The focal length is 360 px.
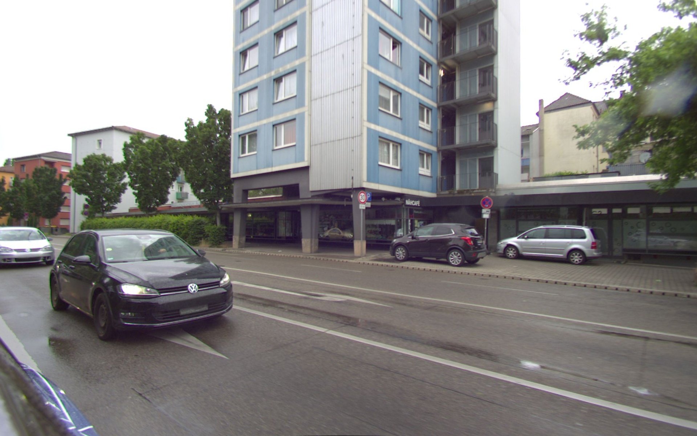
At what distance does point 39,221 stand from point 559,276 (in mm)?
77613

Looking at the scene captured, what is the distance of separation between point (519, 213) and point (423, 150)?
7.89 m

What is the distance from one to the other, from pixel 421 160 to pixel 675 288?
14.1 m

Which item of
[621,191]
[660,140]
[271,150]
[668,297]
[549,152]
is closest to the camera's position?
[668,297]

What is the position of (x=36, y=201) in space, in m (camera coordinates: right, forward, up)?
(-51.29, 60.60, 2.47)

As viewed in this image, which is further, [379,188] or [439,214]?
[439,214]

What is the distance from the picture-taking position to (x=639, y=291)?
9.87 metres

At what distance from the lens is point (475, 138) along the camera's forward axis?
894 inches

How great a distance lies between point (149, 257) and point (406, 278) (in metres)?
7.11

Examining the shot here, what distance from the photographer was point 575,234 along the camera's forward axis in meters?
15.9

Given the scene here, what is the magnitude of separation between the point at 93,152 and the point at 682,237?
66.0m

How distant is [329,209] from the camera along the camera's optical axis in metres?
23.9

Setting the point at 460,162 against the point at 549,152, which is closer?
the point at 460,162

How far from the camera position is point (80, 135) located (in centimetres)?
5561

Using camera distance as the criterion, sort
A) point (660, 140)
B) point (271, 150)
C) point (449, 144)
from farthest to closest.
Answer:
point (449, 144) > point (271, 150) > point (660, 140)

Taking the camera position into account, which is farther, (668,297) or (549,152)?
(549,152)

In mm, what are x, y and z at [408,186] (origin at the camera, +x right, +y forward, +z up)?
(3654, 20335, 1672)

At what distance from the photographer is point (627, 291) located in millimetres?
9798

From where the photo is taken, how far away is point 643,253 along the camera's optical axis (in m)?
17.0

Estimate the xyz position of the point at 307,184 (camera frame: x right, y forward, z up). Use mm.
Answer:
(-1971, 19876, 1712)

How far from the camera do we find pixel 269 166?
858 inches

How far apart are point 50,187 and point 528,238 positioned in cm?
6740

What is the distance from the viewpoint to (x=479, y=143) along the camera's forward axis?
69.6 ft
